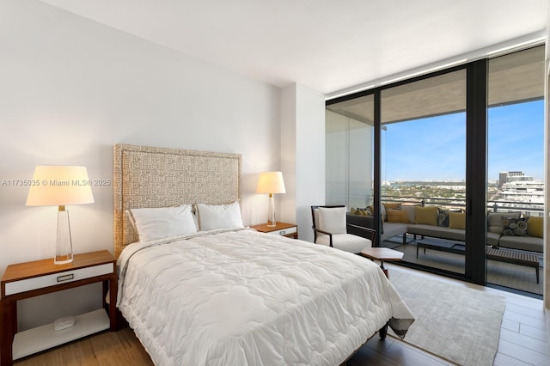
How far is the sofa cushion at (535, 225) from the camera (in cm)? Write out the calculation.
Edges: (535, 216), (535, 237)
Real size ~ 24.4 cm
Size in the image = 237 - 216 = 21 px
Focal length ~ 250 px
Depth = focal length * real size / size in the image = 250 * 24.4 / 21 = 290.5 cm
